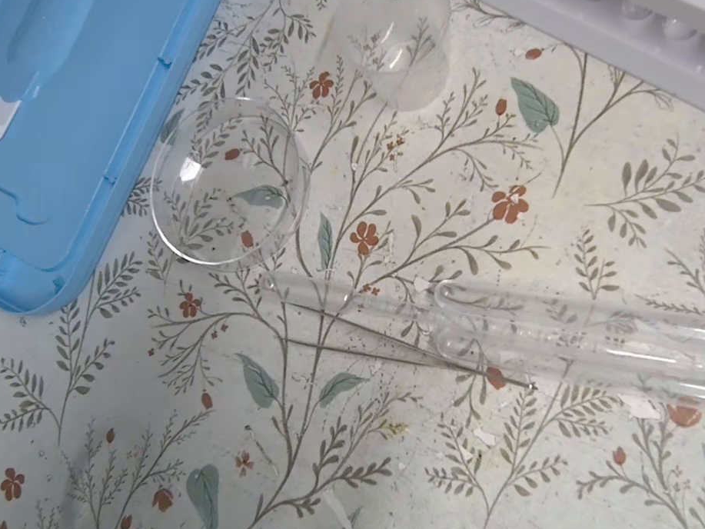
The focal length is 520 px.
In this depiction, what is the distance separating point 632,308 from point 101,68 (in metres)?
0.34

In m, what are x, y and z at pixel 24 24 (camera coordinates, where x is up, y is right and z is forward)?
(0.154, -0.224, 0.379)

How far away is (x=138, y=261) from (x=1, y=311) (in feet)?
0.33

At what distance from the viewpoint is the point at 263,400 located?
0.27 meters

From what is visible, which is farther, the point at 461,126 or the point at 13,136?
the point at 13,136

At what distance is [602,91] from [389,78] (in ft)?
0.36

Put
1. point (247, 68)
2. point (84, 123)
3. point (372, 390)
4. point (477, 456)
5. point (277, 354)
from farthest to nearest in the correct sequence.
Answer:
point (84, 123), point (247, 68), point (277, 354), point (372, 390), point (477, 456)

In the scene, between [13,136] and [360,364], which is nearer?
[360,364]

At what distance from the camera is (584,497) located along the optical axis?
0.22m

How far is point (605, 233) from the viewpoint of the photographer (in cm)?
23.6

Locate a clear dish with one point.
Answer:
(230, 190)

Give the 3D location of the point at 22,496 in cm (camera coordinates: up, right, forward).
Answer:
(-12.4, -18.7, 30.6)

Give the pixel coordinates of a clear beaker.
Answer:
[394, 38]

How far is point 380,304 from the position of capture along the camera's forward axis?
0.855 ft

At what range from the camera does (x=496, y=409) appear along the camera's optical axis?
23.5cm

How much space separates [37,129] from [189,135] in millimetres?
111

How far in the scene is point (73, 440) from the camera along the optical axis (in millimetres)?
303

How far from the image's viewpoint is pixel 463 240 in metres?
0.26

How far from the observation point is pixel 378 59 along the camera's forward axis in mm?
294
